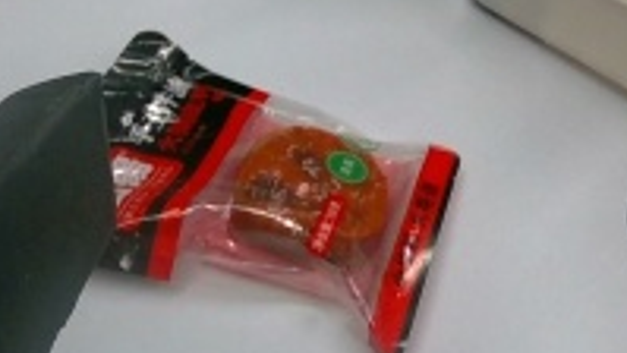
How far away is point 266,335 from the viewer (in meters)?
0.239

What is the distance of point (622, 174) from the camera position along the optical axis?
0.312 metres

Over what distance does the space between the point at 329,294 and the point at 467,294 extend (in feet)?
0.177

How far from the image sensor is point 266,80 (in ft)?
1.083

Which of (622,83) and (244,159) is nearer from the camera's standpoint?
(244,159)

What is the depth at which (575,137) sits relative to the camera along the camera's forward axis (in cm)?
32.5

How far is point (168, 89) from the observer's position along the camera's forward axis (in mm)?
304

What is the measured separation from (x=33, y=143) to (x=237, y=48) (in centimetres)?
27.2

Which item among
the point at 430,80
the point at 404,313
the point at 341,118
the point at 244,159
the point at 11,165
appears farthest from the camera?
the point at 430,80

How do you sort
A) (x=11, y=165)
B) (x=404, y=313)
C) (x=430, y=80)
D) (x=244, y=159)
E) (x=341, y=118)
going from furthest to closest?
(x=430, y=80) → (x=341, y=118) → (x=244, y=159) → (x=404, y=313) → (x=11, y=165)

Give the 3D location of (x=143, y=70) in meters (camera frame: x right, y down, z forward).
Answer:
(-0.075, -0.047, 0.301)

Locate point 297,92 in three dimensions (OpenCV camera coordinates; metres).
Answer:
(-0.007, -0.040, 0.326)

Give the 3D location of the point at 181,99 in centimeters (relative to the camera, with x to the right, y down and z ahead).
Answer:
(-5.8, -3.4, 30.2)

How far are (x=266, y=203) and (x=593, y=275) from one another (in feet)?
0.438

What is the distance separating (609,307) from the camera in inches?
10.29

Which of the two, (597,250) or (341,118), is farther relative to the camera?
(341,118)

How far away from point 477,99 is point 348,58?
0.224ft

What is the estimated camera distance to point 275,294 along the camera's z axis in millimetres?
251

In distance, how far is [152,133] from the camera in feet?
0.939

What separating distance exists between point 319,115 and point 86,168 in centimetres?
22.4

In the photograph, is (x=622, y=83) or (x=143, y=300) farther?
(x=622, y=83)

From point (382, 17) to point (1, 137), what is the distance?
1.038ft

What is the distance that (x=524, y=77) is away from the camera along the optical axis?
1.157ft
